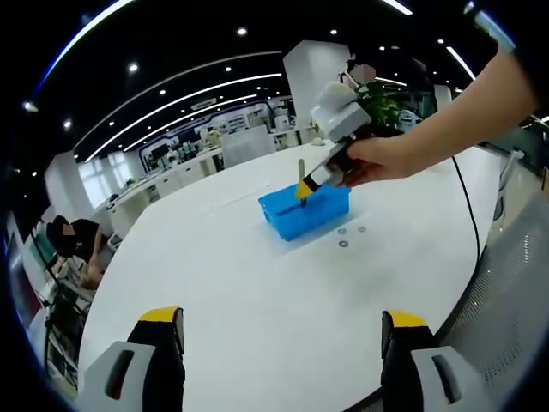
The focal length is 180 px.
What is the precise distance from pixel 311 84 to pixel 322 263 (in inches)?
132.44

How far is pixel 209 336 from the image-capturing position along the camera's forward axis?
0.20 meters

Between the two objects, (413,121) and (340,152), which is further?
(413,121)

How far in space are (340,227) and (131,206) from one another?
3.39 metres

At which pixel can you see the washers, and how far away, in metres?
[343, 245], 0.299 metres

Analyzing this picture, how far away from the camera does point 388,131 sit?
8.14 inches

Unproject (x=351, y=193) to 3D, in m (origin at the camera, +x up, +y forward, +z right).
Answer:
(0.073, 0.444, 0.176)

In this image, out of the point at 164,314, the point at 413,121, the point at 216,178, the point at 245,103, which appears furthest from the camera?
the point at 245,103

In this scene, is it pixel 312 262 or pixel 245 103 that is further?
pixel 245 103

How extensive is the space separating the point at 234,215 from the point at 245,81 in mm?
4952

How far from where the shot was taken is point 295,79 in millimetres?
2743

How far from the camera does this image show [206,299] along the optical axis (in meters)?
0.26

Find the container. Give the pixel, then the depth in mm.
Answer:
(296, 227), 331 mm

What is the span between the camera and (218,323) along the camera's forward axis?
0.22m

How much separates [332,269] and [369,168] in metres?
0.17

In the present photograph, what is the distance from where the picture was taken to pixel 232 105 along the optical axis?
160.53 inches

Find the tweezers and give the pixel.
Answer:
(300,168)

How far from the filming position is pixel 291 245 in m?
0.33

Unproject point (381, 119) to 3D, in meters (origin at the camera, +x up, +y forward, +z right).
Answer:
(0.408, 0.563, 0.391)

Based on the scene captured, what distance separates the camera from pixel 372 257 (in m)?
0.26
